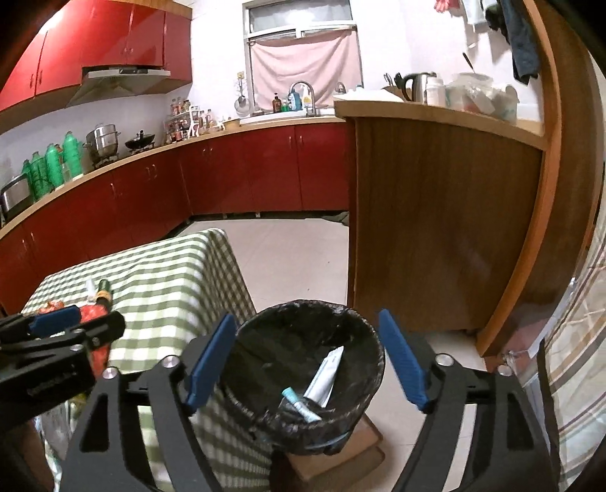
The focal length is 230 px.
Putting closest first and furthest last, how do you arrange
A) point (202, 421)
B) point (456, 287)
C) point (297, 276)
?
point (202, 421) < point (456, 287) < point (297, 276)

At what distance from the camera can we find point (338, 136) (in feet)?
4.695

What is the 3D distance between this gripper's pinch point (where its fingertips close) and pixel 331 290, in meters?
0.983

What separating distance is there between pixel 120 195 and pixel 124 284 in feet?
4.526

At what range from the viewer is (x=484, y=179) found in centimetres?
43.1

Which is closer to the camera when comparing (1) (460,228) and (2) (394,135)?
(2) (394,135)

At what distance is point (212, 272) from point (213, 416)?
244 millimetres

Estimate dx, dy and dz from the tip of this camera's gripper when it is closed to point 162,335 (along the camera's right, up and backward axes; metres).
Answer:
(-0.145, -0.044, -0.061)

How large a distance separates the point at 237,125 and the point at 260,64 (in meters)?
0.717

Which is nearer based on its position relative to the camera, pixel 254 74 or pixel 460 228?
pixel 460 228

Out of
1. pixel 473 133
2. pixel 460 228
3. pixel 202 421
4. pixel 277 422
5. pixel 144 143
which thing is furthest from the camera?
pixel 144 143

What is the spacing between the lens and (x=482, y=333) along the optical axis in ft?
2.197

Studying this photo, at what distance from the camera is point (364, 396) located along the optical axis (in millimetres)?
226

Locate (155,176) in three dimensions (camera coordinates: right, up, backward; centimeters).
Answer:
(-116.3, 60.1, -144.6)

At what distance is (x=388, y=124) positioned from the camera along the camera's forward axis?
43.0cm

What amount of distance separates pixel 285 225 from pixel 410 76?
4.341 ft

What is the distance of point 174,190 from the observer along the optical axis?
1696mm

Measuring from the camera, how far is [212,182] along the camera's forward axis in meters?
1.768

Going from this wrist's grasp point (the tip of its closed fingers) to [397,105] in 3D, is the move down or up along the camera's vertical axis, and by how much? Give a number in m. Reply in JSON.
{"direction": "up", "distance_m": 0.345}

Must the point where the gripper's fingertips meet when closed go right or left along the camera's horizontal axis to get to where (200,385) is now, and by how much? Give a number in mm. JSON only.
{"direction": "left", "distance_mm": 39}

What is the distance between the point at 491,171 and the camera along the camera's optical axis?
0.413 m

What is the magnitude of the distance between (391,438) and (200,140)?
211.8 centimetres

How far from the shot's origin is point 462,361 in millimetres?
661

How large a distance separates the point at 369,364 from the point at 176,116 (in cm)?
261.2

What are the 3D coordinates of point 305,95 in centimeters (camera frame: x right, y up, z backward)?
(-0.5, 146.3, -176.9)

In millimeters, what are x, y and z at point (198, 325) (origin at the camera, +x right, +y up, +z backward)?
(-124, -82, -240)
